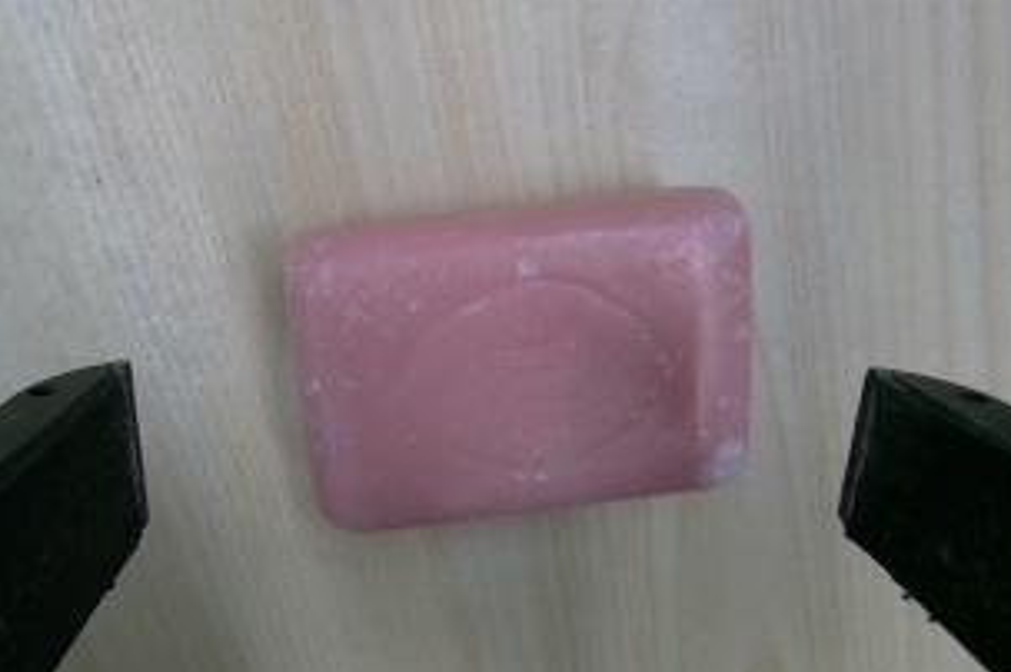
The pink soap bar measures 5 cm across.
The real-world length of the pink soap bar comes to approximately 7 cm.
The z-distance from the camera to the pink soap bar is 11 cm.
